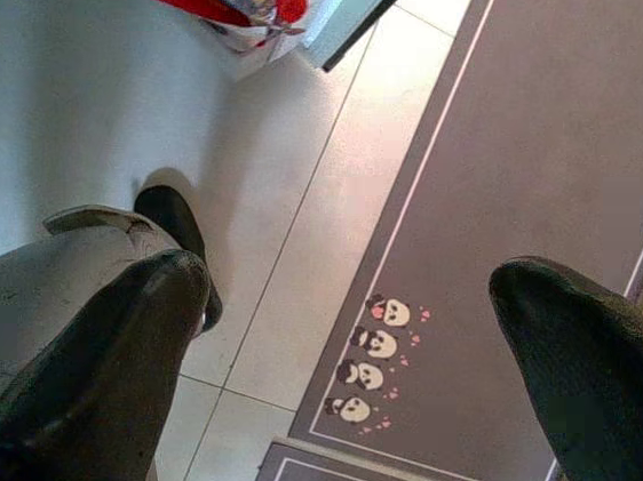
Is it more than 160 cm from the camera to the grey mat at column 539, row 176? no
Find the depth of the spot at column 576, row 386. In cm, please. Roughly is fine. ~8 cm
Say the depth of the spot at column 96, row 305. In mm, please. ~73 mm
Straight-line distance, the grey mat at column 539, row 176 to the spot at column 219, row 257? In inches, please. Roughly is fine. ~18 in
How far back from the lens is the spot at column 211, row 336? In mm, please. ~624 mm
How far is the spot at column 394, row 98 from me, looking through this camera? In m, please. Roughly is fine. ~0.62 m
